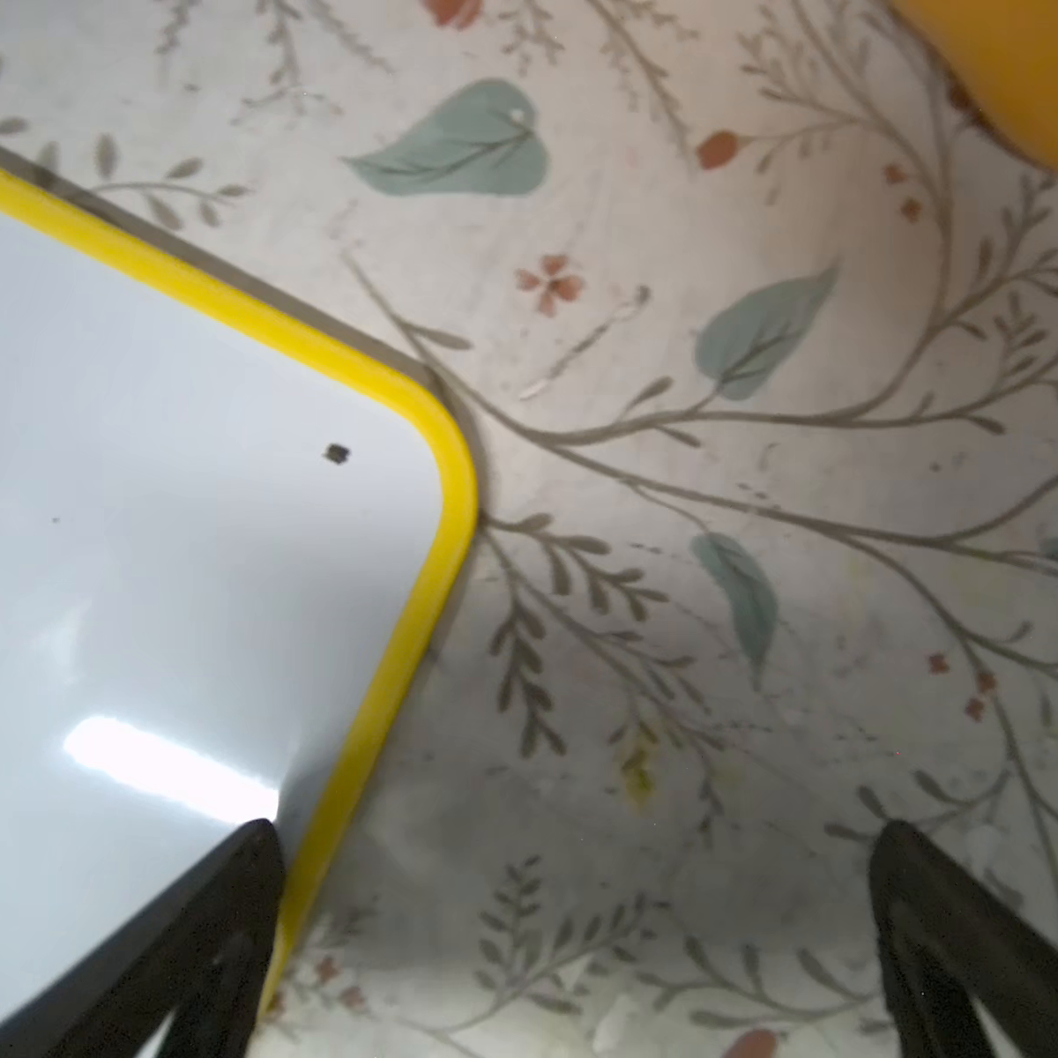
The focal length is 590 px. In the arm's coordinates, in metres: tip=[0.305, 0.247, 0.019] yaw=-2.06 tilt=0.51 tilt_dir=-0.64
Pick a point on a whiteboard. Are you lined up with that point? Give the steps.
Whiteboard: at (92, 585)
Where the gripper would land: (584, 828)
Offset right in the picture ≈ -0.082 m
Offset up in the picture ≈ 0.040 m
Picture right, in the arm's axes = (cos(yaw), sin(yaw)) = (cos(-2.06), sin(-2.06)) = (-0.470, -0.883)
Picture up, in the arm's axes = (-sin(yaw), cos(yaw)) = (0.883, -0.470)
Move = offset right × picture right + offset up × picture up = -0.082 × (-0.470, -0.883) + 0.040 × (0.883, -0.470) = (0.074, 0.054) m
Target = tip + move = (0.305, 0.247) + (0.074, 0.054) = (0.379, 0.301) m
Distance to move = √(0.074² + 0.054²) = 0.092 m
Lined up (within 0.02 m)? 0.092 ≥ 0.02, so no
